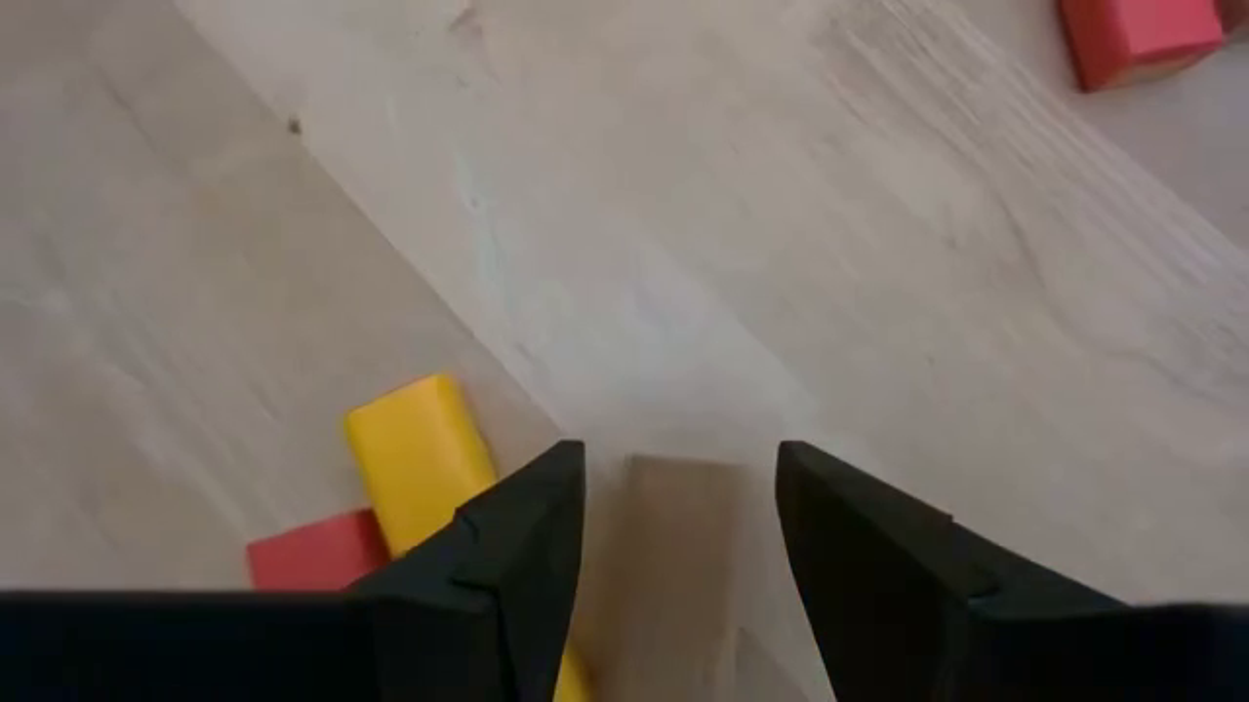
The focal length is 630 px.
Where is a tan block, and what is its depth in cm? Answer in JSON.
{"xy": [680, 525], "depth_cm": 13.7}
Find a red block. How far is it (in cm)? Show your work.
Location: (309, 556)
Edge pixels: (251, 579), (379, 539)
Apparent span = √((379 - 251)² + (579 - 539)²) = 134 px
Physical span ≈ 2.6 cm
Depth = focal length × physical span / apparent span = 630 × 2.6 / 134 = 12.2 cm
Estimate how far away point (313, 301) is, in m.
0.15
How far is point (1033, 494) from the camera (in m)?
0.14
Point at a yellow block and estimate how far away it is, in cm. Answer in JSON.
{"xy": [418, 453], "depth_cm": 12.8}
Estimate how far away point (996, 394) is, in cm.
13.9
